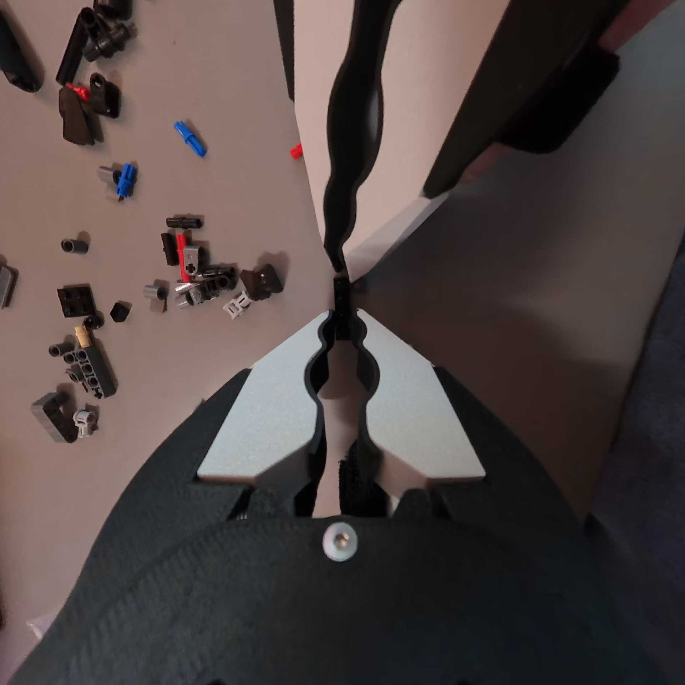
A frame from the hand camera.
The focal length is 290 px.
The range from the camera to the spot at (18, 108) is 14.4 cm.
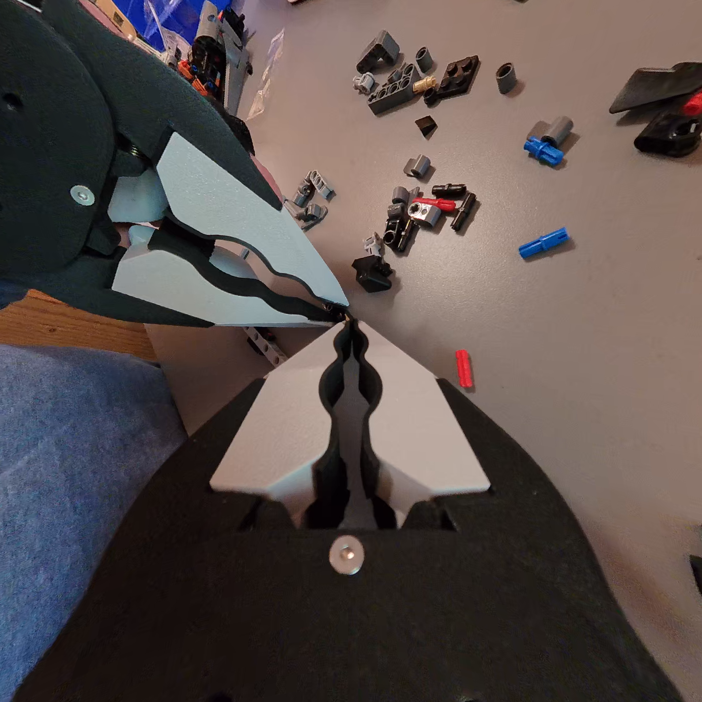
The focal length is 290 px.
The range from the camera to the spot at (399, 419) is 8.0 cm.
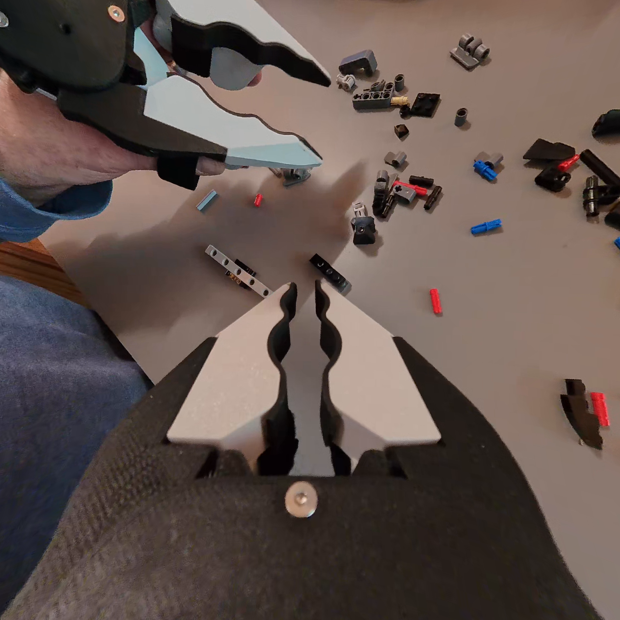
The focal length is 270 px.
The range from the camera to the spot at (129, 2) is 12.2 cm.
